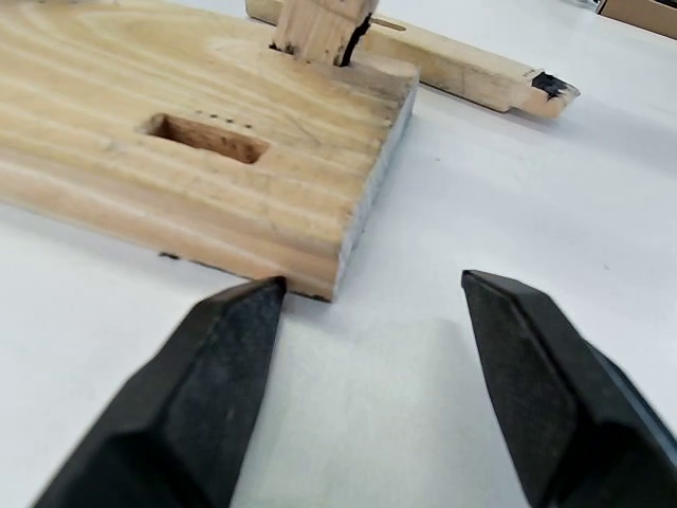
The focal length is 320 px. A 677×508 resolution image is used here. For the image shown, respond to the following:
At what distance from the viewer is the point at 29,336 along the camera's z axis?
83 mm

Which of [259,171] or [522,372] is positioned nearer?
[522,372]

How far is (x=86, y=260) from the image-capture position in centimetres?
9.7

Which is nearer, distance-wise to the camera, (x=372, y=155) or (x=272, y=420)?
(x=272, y=420)

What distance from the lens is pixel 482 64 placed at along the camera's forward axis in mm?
210

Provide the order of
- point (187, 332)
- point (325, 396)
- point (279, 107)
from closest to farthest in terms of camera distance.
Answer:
1. point (187, 332)
2. point (325, 396)
3. point (279, 107)

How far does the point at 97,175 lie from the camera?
0.089 meters

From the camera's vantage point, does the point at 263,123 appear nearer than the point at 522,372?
No

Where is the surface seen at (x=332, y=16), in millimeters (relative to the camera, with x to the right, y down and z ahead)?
(-10, -115, 146)

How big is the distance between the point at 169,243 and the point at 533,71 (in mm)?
246

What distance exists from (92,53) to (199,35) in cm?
4.9

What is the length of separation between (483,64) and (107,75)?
209 millimetres

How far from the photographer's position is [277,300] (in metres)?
0.089

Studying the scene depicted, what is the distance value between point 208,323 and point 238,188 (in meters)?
0.044

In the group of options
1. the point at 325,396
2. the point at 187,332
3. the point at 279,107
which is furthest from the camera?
the point at 279,107

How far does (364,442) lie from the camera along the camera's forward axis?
80 mm

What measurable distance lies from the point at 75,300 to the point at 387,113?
126mm

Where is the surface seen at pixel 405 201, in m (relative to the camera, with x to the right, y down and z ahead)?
(0.023, -0.030, 0.140)

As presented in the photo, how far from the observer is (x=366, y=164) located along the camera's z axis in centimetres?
10.8

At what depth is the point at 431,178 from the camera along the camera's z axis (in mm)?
155

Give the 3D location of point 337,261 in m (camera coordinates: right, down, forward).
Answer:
(-0.004, -0.002, 0.091)

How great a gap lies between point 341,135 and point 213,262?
63 millimetres

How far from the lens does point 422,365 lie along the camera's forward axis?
0.094 metres
